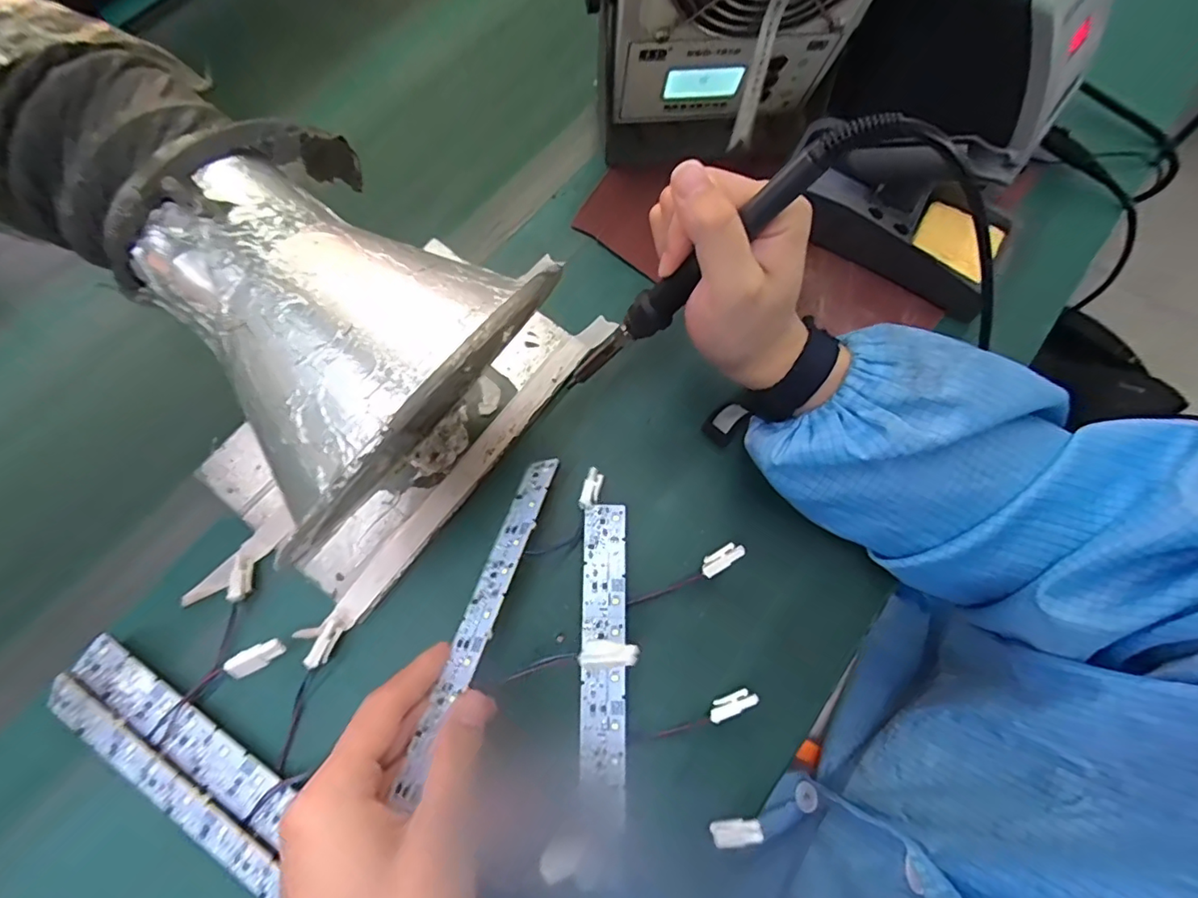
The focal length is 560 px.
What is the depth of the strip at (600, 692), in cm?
30.5
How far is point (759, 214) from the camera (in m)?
0.264
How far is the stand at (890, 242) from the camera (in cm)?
37.0
